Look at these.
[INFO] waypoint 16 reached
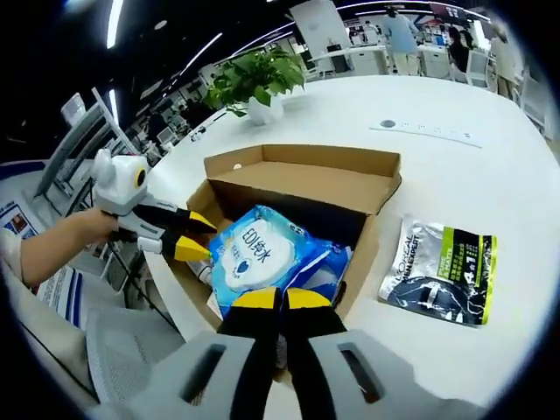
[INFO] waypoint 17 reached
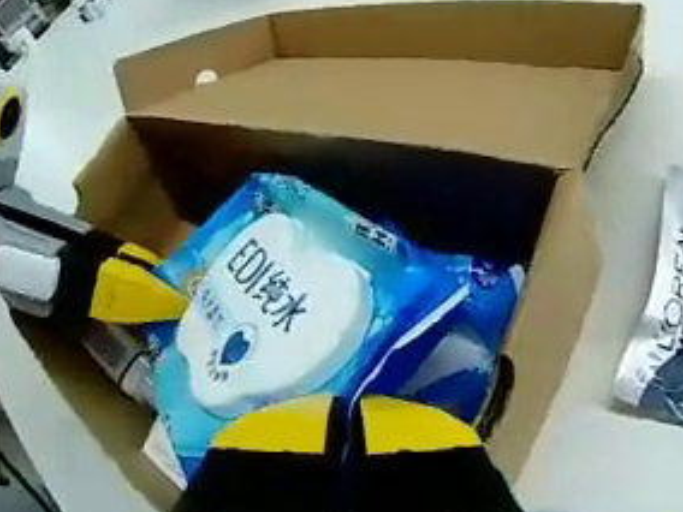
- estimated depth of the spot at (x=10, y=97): 0.20 meters.
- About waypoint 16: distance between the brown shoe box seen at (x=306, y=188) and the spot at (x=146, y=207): 0.22 meters.
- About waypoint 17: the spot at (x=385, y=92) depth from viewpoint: 0.25 meters.
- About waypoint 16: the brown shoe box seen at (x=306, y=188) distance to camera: 0.22 meters.
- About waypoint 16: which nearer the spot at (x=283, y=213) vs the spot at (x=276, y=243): The spot at (x=276, y=243).
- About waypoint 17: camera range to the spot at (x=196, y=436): 0.16 meters.
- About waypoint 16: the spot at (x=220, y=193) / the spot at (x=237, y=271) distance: 0.20 meters.
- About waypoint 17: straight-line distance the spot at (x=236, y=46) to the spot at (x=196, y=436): 0.31 meters.
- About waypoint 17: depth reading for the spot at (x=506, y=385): 0.13 meters.
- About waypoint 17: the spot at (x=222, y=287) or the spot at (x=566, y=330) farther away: The spot at (x=222, y=287).
